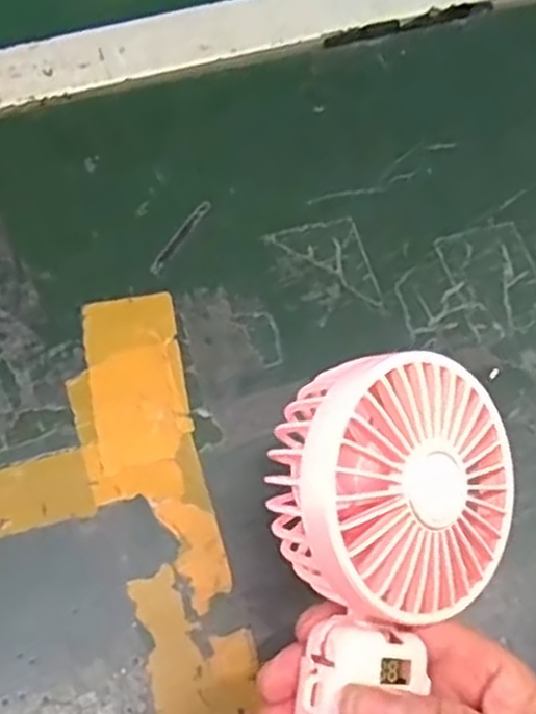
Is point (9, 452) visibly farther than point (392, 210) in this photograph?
No

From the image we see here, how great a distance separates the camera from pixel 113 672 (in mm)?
321

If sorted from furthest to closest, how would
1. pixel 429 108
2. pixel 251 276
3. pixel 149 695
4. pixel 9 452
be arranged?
pixel 429 108 > pixel 251 276 > pixel 9 452 > pixel 149 695

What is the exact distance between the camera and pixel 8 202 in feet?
1.326

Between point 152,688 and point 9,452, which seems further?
point 9,452

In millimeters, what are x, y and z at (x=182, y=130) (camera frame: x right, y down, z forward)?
(-47, -123, 432)

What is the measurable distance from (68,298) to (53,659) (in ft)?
0.553

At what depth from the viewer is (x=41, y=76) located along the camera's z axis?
42.9cm

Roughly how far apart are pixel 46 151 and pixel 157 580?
23.2cm

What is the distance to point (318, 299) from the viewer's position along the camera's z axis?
40.2 centimetres

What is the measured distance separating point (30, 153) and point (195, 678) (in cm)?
27.5

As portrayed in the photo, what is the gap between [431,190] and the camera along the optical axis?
431 millimetres

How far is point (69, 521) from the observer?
1.126 feet

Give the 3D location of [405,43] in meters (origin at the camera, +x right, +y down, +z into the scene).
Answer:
(0.078, -0.179, 0.469)

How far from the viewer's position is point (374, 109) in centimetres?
45.3

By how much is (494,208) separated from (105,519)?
0.842 ft

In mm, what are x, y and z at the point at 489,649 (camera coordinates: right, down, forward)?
(75, 100, 279)

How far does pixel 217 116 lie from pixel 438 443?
246 millimetres

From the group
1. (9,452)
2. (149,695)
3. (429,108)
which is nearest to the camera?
(149,695)

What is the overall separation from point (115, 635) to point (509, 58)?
380 millimetres

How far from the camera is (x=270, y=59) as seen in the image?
0.452 metres

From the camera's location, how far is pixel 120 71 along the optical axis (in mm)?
436

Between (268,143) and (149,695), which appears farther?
(268,143)
